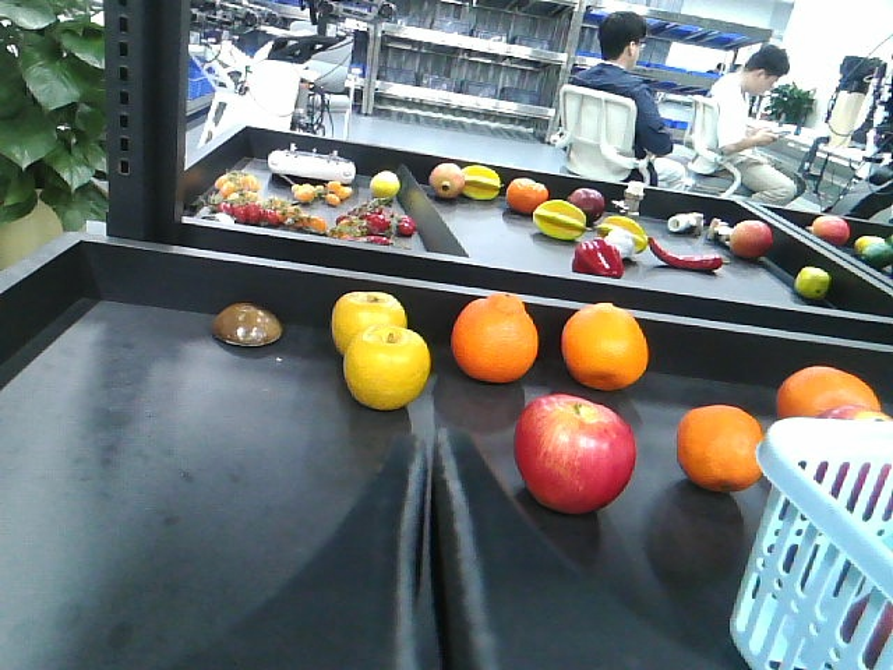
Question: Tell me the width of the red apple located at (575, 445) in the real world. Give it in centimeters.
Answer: 10 centimeters

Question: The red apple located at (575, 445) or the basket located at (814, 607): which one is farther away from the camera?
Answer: the red apple

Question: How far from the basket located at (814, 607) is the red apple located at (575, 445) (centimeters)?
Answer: 19 centimeters

